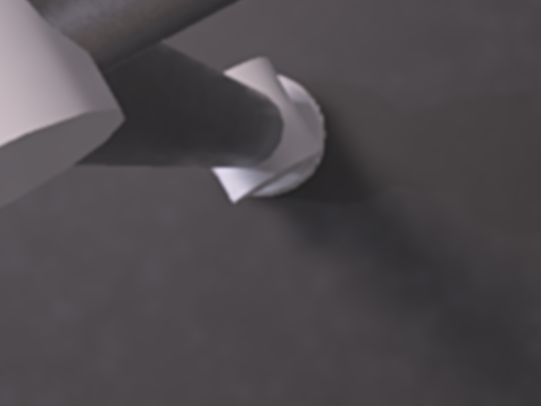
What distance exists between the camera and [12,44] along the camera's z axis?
312mm

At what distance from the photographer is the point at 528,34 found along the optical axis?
1090 mm

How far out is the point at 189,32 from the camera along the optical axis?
1.135 metres

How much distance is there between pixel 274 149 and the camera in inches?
37.52

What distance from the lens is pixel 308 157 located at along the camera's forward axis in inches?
38.54

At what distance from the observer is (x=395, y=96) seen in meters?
1.109

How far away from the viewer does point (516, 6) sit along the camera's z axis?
3.580ft
